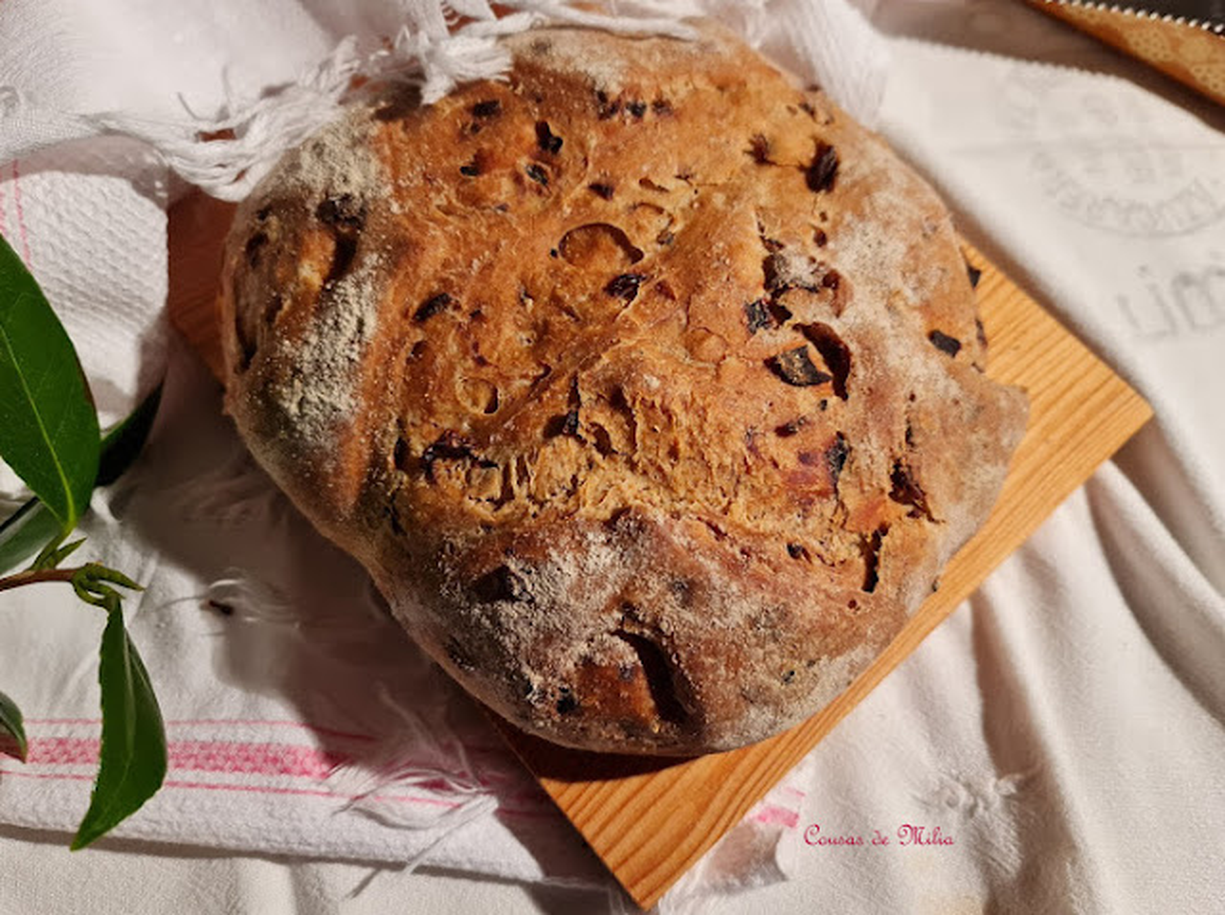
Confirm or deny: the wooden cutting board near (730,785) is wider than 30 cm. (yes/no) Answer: No.
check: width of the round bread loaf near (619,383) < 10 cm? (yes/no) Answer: No.
